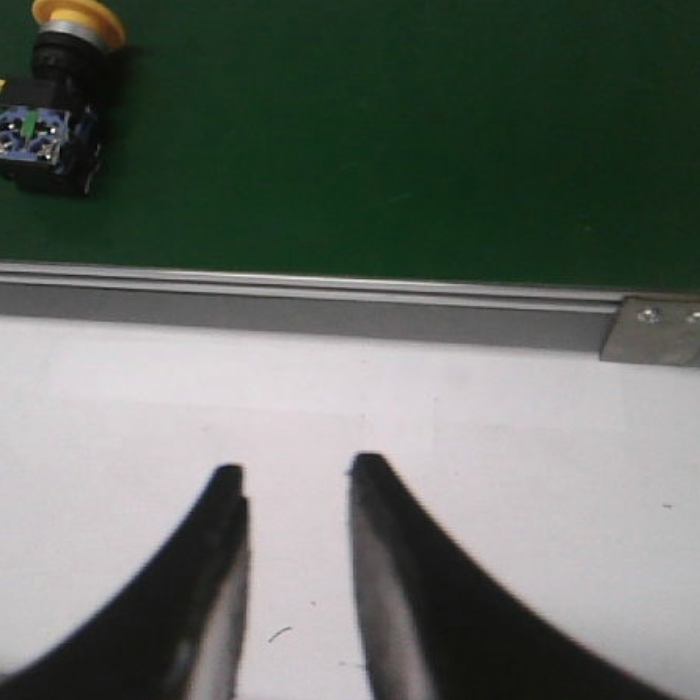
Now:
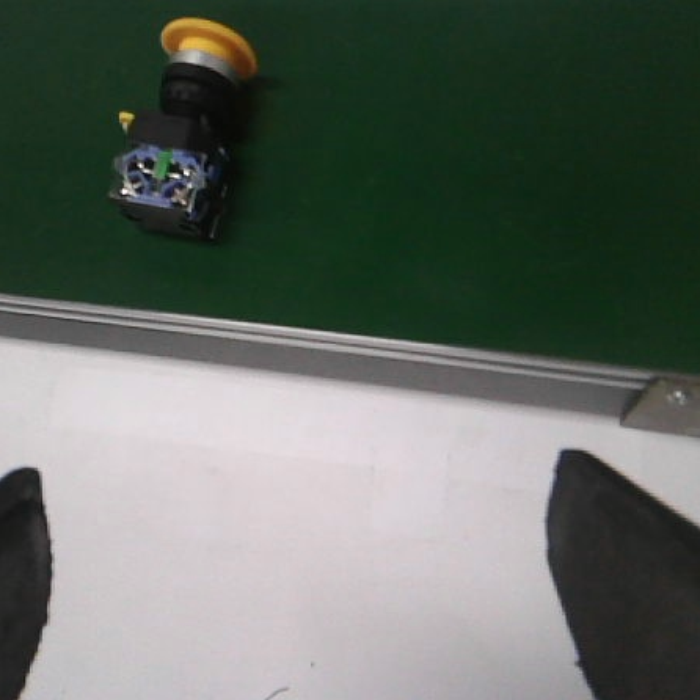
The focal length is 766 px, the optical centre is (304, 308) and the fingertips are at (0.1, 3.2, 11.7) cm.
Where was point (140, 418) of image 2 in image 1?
[134, 383]
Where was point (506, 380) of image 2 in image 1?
[485, 318]
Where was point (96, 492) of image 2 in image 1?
[98, 456]
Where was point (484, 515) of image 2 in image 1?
[472, 452]
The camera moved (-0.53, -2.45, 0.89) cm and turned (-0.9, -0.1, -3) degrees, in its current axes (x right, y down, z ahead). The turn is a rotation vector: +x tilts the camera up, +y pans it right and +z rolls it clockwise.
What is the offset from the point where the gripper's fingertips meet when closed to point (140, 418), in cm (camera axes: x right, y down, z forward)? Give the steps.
Match in image 1: (134, 383)
Lens distortion: small
Without the rotation = (134, 383) rotated by (0.9, 0.1, 3) degrees = (132, 362)
Shift in y = 362 - 418 = -56 px
Pixels from centre = 362 - 308 = 54 px
Depth = (focal length × move down - pixels from centre × move ahead) / shift = (766 × (-2.45) - 54 × 0.89) / (-56) = (-1876.7 - 48.06) / (-56) = -1924.76 / (-56) = 34.4 cm
Right of the camera = (x - centre x) × depth / focal length = (140 - 304) × 34.4 / 766 = -7.4 cm
Down from the camera = (y - centre y) × depth / focal length = (418 - 308) × 34.4 / 766 = 4.9 cm
From the fingertips = (right, down, depth) - fingertips = (-7.4, 4.9, 34.4) - (0.1, 3.2, 11.7) = (-7.5, 1.7, 22.7) cm
Is that point where the fingertips would close? no
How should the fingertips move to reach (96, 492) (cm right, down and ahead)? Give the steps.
Match in image 1: (98, 456)
Lens distortion: small
Without the rotation = (98, 456) rotated by (0.9, 0.1, 3) degrees = (93, 433)
Shift in y = 433 - 492 = -59 px
Pixels from centre = 433 - 308 = 125 px
Depth = (focal length × move down - pixels from centre × move ahead) / shift = (766 × (-2.45) - 125 × 0.89) / (-59) = (-1876.7 - 111.25) / (-59) = -1987.95 / (-59) = 33.7 cm
Right of the camera = (x - centre x) × depth / focal length = (96 - 304) × 33.7 / 766 = -9.2 cm
Down from the camera = (y - centre y) × depth / focal length = (492 - 308) × 33.7 / 766 = 8.1 cm
From the fingertips = (right, down, depth) - fingertips = (-9.2, 8.1, 33.7) - (0.1, 3.2, 11.7) = (-9.3, 4.9, 22.0) cm
Is that point where the fingertips would close? no
